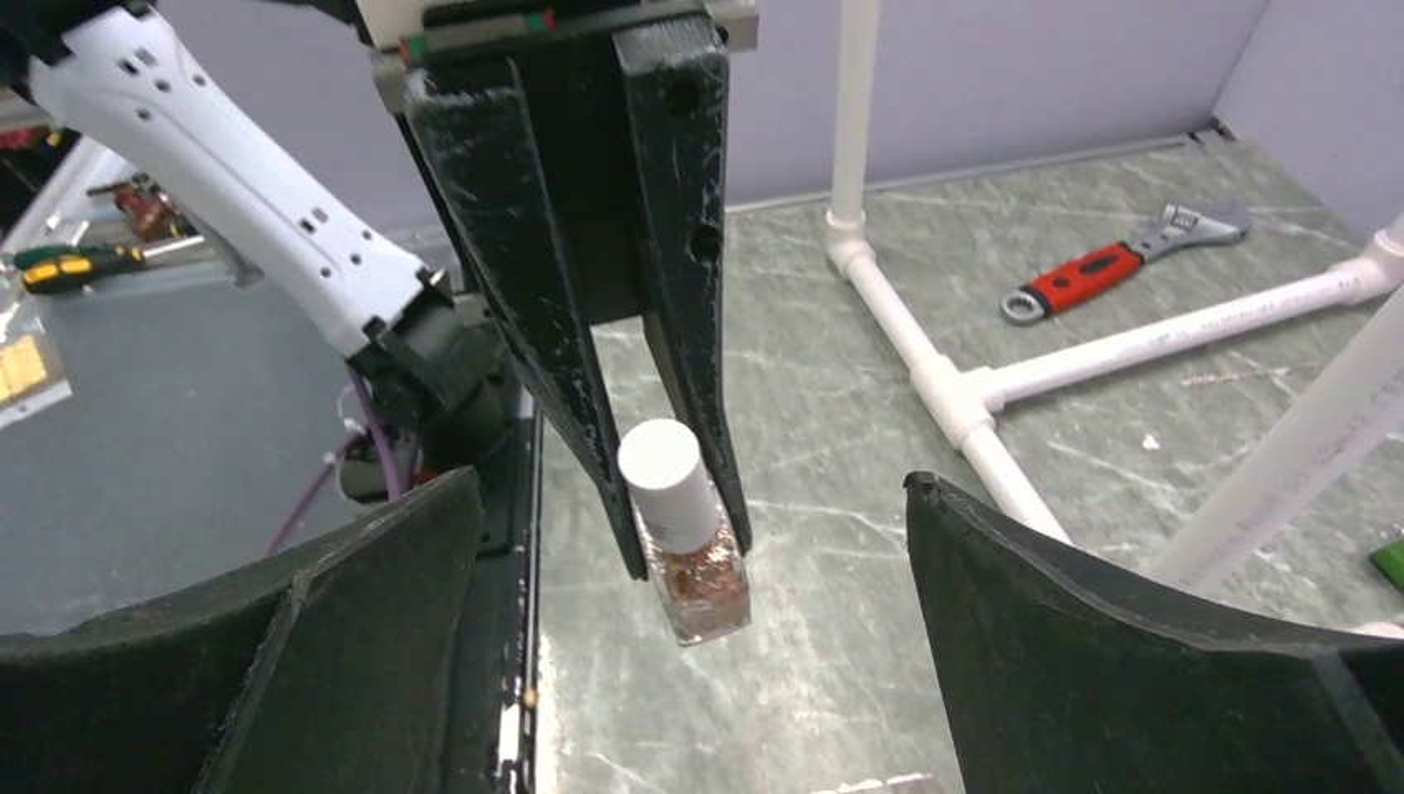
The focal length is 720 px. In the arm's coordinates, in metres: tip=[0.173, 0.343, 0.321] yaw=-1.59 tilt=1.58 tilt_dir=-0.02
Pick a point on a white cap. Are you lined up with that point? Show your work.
White cap: pixel (659, 455)
Spot straight below the gripper: (687, 484)
Gap right in the picture ≈ -0.003 m
Gap up in the picture ≈ -0.004 m
Picture right, in the arm's axes = (cos(yaw), sin(yaw)) = (cos(-1.59), sin(-1.59)) = (-0.019, -1.000)
Picture up, in the arm's axes = (-sin(yaw), cos(yaw)) = (1.000, -0.019)
Move = gap right × picture right + gap up × picture up = -0.003 × (-0.019, -1.000) + (-0.004) × (1.000, -0.019) = (-0.004, 0.003) m
Target = tip + move = (0.173, 0.343) + (-0.004, 0.003) = (0.169, 0.346) m
Length of the move = √((-0.004)² + 0.003²) = 0.005 m
Lined up (within 0.02 m)? 0.005 < 0.02, so yes
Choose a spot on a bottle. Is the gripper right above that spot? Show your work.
Bottle: pixel (679, 513)
Spot straight below the gripper: (687, 484)
Gap right in the picture ≈ -0.001 m
Gap up in the picture ≈ -0.009 m
Picture right, in the arm's axes = (cos(yaw), sin(yaw)) = (cos(-1.59), sin(-1.59)) = (-0.019, -1.000)
Picture up, in the arm's axes = (-sin(yaw), cos(yaw)) = (1.000, -0.019)
Move = gap right × picture right + gap up × picture up = -0.001 × (-0.019, -1.000) + (-0.009) × (1.000, -0.019) = (-0.009, 0.001) m
Target = tip + move = (0.173, 0.343) + (-0.009, 0.001) = (0.164, 0.344) m
Length of the move = √((-0.009)² + 0.001²) = 0.009 m
Lined up (within 0.02 m)? 0.009 < 0.02, so yes
